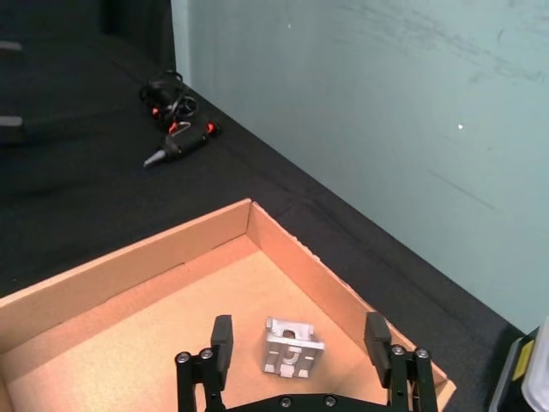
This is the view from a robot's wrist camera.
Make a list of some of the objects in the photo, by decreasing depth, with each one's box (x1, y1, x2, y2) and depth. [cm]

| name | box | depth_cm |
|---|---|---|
| cardboard box | [0, 200, 386, 412] | 22.5 |
| silver metal bracket | [263, 317, 325, 379] | 20.4 |

